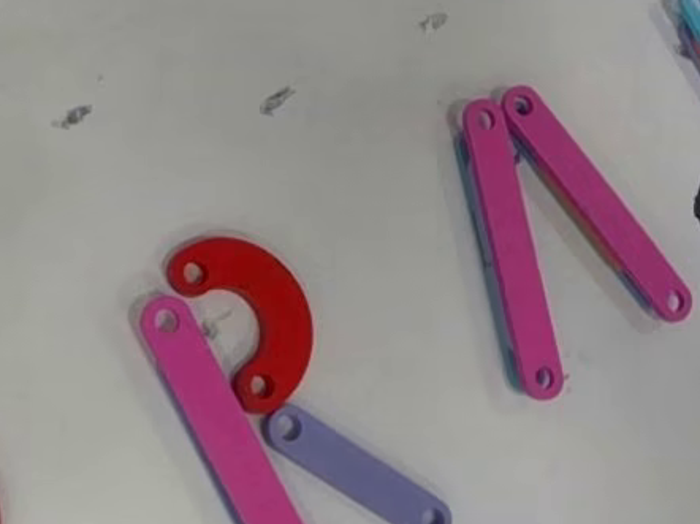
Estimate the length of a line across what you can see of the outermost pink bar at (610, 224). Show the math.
True size ≈ 13.1 cm
Edge pixels: (507, 92), (685, 319)
Apparent size = √((685 − 507)² + (319 − 92)²) = 288 px
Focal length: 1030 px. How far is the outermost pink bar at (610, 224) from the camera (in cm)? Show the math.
Depth = focal length × true size / apparent size = 1030 × 13.1 / 288 = 46.9 cm
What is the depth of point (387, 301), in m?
0.425
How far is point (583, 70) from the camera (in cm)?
48.3
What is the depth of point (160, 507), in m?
0.379
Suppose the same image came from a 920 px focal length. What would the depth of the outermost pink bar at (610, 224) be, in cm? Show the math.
Depth = focal length × true size / apparent size = 920 × 13.1 / 288 = 41.8 cm
